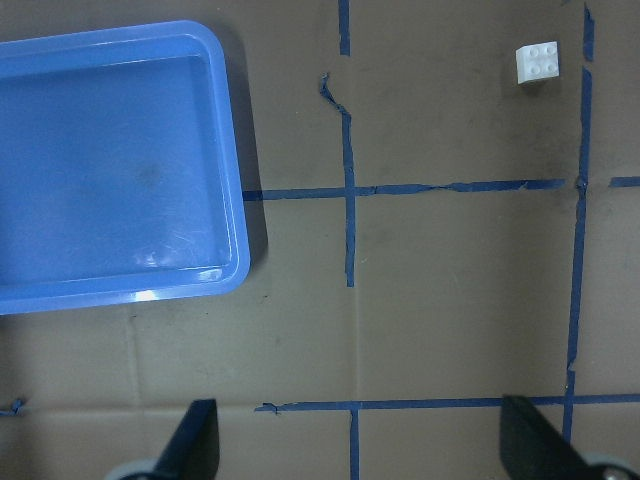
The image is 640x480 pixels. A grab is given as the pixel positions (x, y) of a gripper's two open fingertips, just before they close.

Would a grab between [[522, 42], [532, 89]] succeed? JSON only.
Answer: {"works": true}

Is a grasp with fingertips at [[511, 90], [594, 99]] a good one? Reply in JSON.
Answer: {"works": false, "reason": "slips"}

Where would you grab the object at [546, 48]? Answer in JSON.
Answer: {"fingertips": [[504, 68], [562, 60]]}

